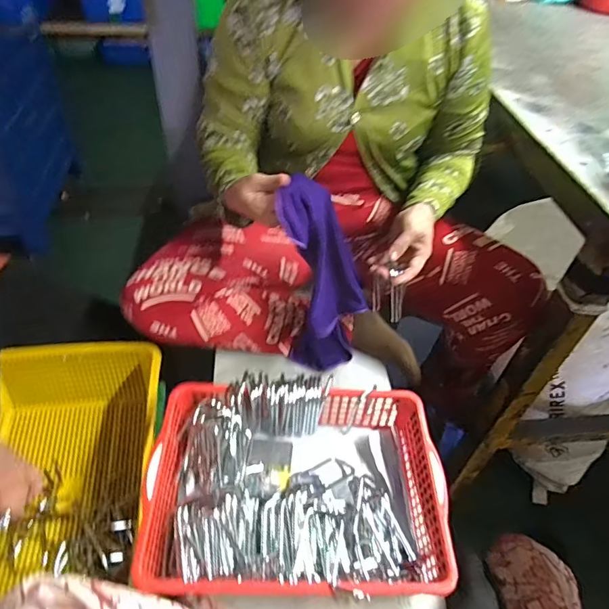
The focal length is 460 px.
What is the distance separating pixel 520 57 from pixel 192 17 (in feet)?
2.26

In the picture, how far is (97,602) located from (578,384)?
990 millimetres

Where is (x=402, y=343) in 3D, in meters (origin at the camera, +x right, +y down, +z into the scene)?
(0.170, 0.067, 0.801)

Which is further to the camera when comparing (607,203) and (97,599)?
(607,203)

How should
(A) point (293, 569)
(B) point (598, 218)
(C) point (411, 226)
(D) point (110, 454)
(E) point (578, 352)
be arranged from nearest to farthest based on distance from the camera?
(A) point (293, 569), (B) point (598, 218), (C) point (411, 226), (D) point (110, 454), (E) point (578, 352)

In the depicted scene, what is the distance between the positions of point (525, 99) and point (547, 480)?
0.91m

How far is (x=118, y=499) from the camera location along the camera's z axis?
2.420 feet

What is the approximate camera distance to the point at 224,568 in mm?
527

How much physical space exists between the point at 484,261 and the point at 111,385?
0.67 m

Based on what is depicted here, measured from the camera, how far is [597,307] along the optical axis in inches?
24.64

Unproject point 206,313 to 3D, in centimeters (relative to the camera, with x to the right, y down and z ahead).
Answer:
(-15.3, 1.4, 72.0)

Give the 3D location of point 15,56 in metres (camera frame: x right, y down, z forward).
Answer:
(-0.920, -0.788, 1.468)

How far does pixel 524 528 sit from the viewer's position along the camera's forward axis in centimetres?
114.8

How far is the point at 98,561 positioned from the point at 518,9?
1613mm

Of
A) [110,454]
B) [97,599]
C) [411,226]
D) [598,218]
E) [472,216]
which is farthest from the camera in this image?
[472,216]

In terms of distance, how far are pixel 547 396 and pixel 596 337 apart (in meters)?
0.16

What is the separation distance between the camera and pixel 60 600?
43.8cm

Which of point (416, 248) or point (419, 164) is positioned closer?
point (416, 248)

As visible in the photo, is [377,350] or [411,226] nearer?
[411,226]

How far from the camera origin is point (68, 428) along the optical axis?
796 mm

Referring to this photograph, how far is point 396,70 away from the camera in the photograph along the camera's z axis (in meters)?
0.68

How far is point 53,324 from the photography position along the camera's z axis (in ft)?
5.21

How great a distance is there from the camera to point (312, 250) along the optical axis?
63.8cm
